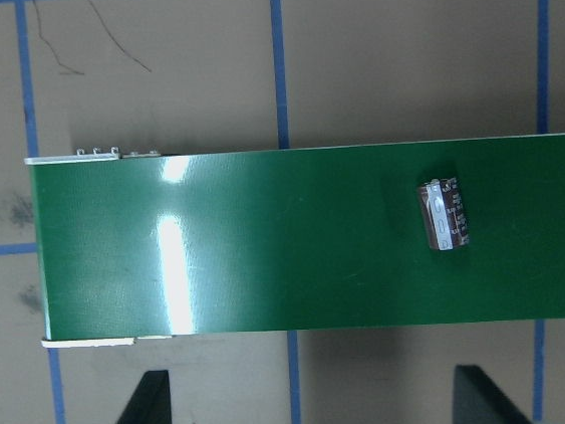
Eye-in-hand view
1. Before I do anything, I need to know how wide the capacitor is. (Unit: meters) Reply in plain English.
About 0.031 meters across.
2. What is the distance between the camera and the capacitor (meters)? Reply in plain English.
Depth: 0.360 meters.
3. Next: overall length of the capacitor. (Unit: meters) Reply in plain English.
0.056 meters or so.
